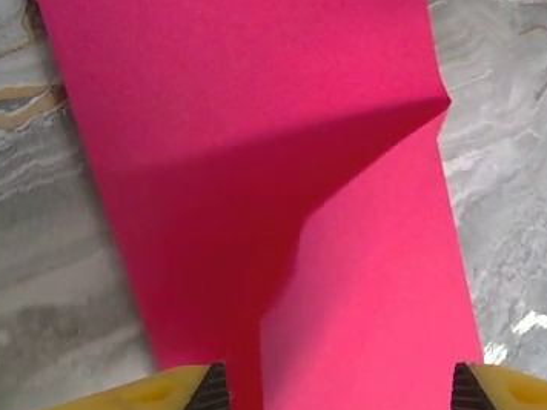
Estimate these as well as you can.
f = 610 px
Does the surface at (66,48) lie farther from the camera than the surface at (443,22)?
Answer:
No
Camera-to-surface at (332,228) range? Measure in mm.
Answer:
About 144 mm
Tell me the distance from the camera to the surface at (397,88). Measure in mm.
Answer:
About 154 mm
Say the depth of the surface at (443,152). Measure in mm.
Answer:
About 167 mm
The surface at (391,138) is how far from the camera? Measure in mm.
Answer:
About 153 mm
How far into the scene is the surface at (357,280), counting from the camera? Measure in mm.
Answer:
About 149 mm
